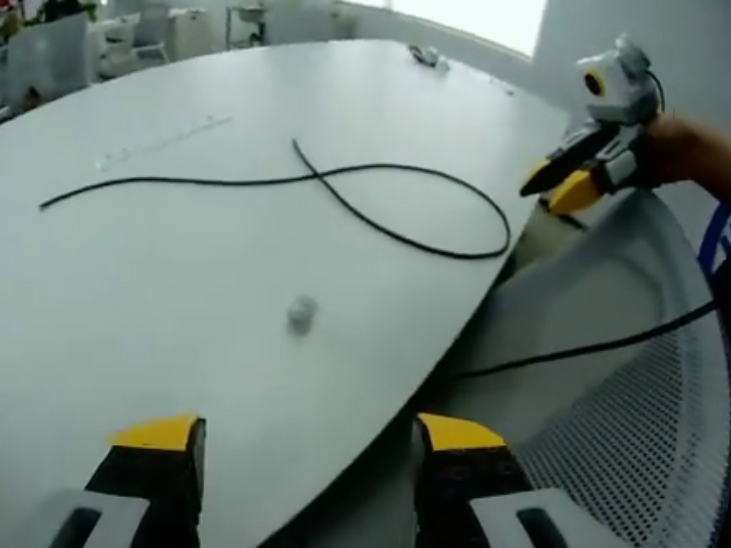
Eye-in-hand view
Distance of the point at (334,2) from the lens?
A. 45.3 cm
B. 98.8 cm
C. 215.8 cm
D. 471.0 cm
C
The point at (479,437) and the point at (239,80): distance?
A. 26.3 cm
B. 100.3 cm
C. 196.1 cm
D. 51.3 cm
B
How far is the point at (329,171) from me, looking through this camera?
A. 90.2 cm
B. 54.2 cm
B
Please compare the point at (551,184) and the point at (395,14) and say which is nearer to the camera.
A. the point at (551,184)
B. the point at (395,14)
A
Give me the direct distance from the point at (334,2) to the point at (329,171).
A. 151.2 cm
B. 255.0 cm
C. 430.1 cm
B
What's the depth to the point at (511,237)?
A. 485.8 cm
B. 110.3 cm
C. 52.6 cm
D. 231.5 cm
C
